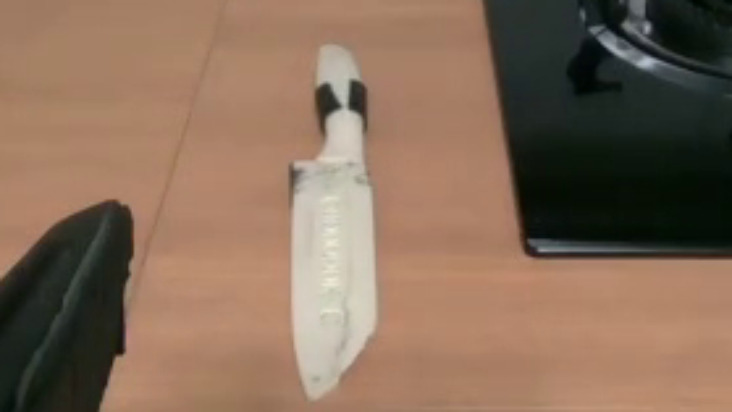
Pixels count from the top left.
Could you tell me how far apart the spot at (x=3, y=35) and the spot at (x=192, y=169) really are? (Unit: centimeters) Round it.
21 centimeters

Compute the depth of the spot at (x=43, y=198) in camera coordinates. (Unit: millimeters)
434 millimeters

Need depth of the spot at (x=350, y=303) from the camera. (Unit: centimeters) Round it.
36 centimeters

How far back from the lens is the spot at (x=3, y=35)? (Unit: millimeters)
564 millimeters

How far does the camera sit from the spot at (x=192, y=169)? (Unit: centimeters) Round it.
45 centimeters

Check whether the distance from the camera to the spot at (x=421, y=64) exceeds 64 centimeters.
nope

